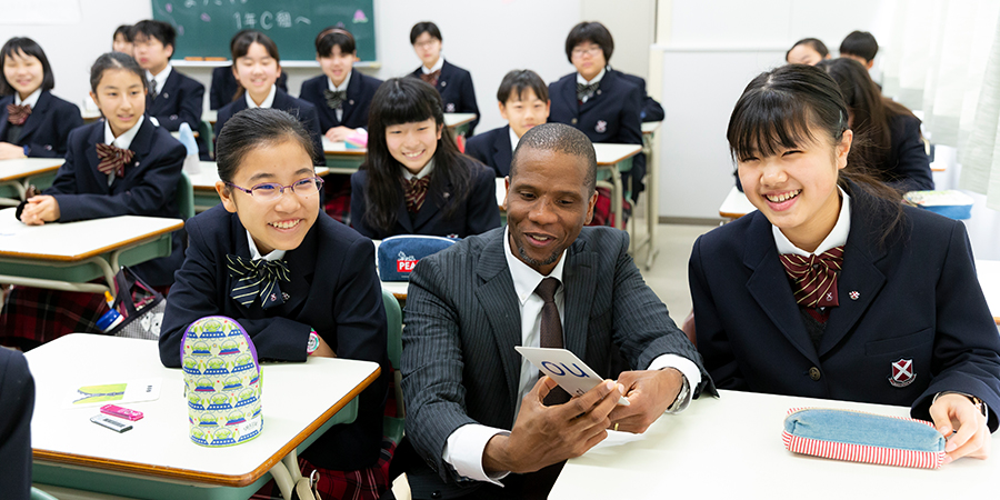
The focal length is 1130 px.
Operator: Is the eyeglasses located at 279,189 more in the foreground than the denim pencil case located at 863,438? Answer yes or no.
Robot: No.
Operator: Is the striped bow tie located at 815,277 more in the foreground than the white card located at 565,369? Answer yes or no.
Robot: No.
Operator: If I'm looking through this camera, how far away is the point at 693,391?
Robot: I'd say 1.46m.
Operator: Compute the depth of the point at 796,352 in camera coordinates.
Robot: That's 1.54m.
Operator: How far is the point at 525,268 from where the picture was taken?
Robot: 1.57m from the camera.
